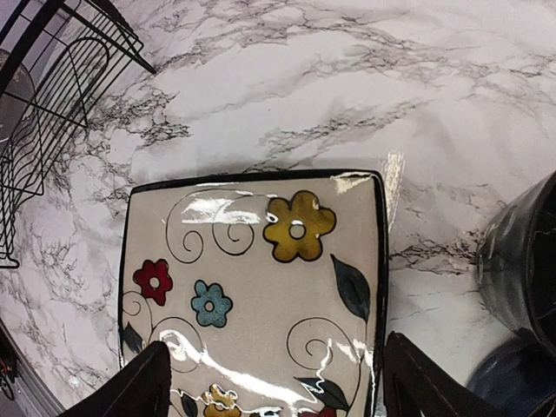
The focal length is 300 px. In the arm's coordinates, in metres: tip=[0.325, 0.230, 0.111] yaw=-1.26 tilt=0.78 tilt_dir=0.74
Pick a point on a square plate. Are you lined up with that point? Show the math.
Square plate: at (255, 273)
Where the gripper would land if lowered straight down: (326, 321)
Error right in the picture ≈ -0.047 m
Error up in the picture ≈ 0.032 m
Picture right, in the arm's axes = (cos(yaw), sin(yaw)) = (cos(-1.26), sin(-1.26)) = (0.306, -0.952)
Picture up, in the arm's axes = (-sin(yaw), cos(yaw)) = (0.952, 0.306)
Move = error right × picture right + error up × picture up = -0.047 × (0.306, -0.952) + 0.032 × (0.952, 0.306) = (0.016, 0.055) m
Goal = tip + move = (0.325, 0.230) + (0.016, 0.055) = (0.341, 0.285) m
Distance to move = √(0.016² + 0.055²) = 0.057 m
Lined up (within 0.02 m)? 0.057 ≥ 0.02, so no
